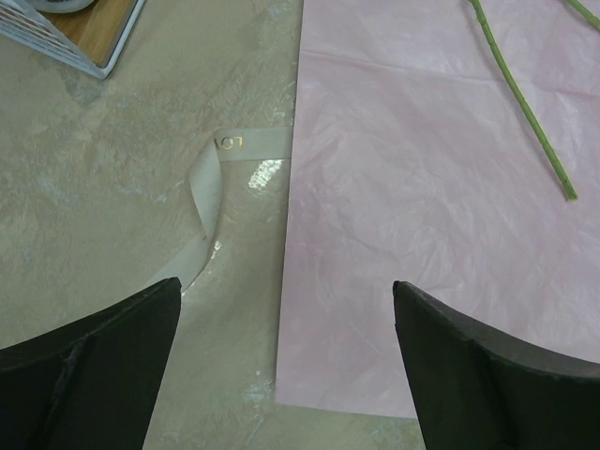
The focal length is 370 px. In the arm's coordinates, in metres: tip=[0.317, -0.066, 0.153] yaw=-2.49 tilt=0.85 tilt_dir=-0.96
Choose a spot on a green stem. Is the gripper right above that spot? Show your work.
Green stem: pixel (569, 191)
Spot straight below the gripper: (286, 261)
Gap right in the image: about 0.235 m
Gap up in the image: about 0.056 m
Image right, in the arm's axes = (cos(yaw), sin(yaw)) = (cos(-2.49), sin(-2.49)) = (-0.795, -0.606)
Image up, in the arm's axes = (-sin(yaw), cos(yaw)) = (0.606, -0.795)
Move = gap right * image right + gap up * image up = 0.235 * (-0.795, -0.606) + 0.056 * (0.606, -0.795) = (-0.153, -0.187) m
Goal = tip + move = (0.317, -0.066) + (-0.153, -0.187) = (0.164, -0.253) m
Distance to move = sqrt((-0.153)^2 + (-0.187)^2) = 0.242 m
Lined up (within 0.02 m)? 0.242 >= 0.02, so no
